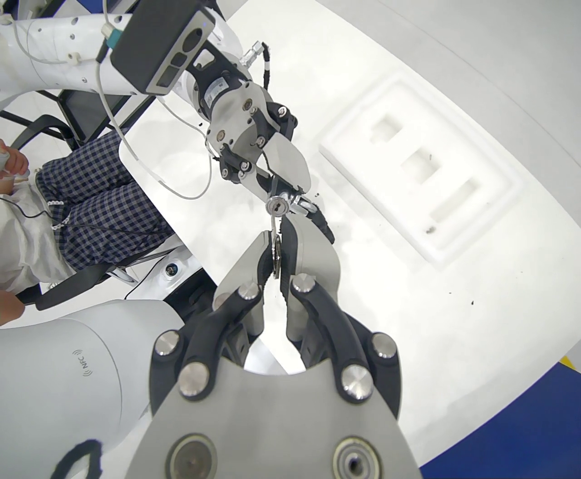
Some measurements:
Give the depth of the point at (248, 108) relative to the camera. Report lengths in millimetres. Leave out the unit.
199
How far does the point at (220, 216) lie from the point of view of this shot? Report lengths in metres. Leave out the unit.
0.482
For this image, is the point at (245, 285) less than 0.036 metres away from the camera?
No
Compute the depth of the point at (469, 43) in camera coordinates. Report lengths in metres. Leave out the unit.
0.933
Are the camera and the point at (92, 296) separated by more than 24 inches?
Yes
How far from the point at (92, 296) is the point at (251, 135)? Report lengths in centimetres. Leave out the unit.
155.1
